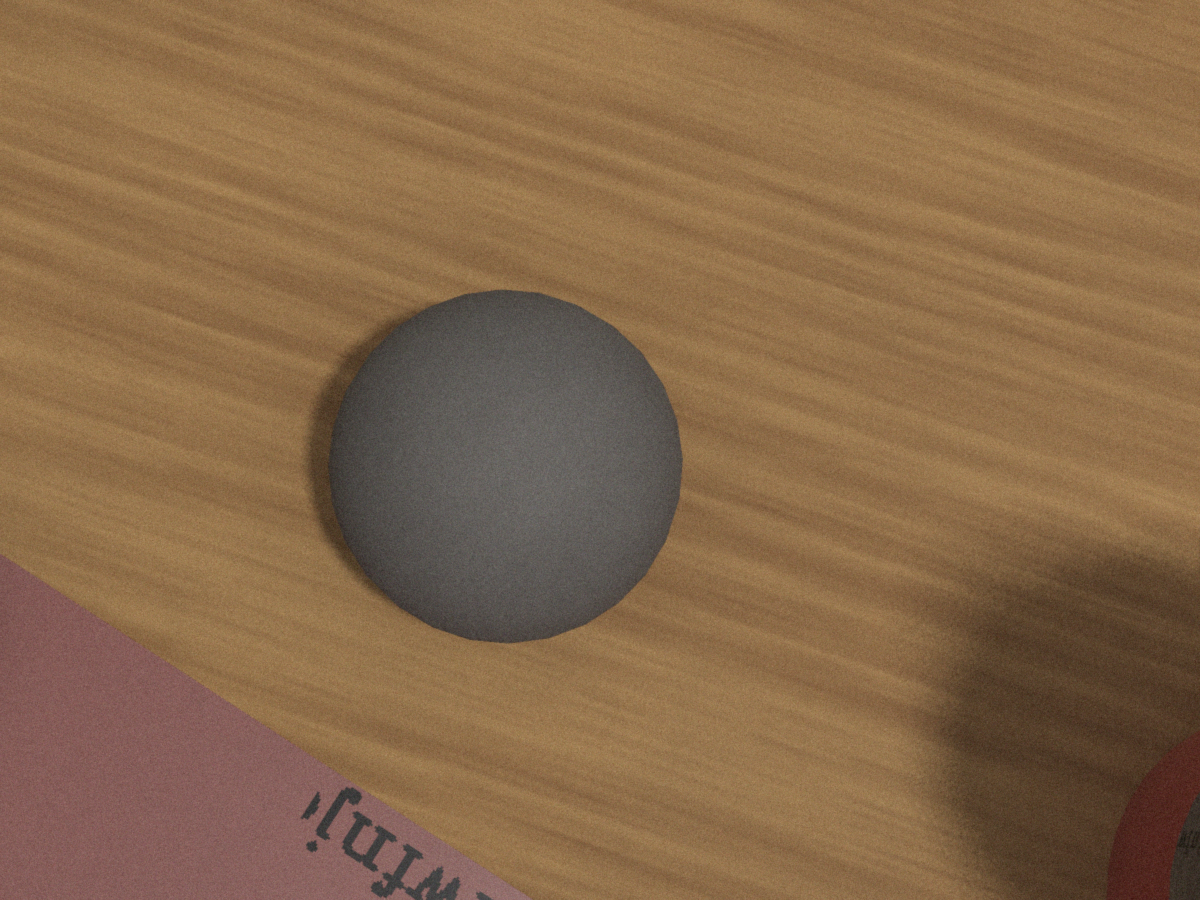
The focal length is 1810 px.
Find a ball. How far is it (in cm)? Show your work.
Location: (505, 466)
Edges: (355, 376), (655, 556)
Size in pixels = sqrt((655 - 355)^2 + (556 - 376)^2) = 350 px
Physical size: about 6.4 cm
Distance from the camera = focal length * physical size / size in pixels = 1810 * 6.4 / 350 = 33.1 cm
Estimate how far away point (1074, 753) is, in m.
0.37
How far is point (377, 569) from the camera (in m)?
0.33
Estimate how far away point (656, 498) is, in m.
0.33
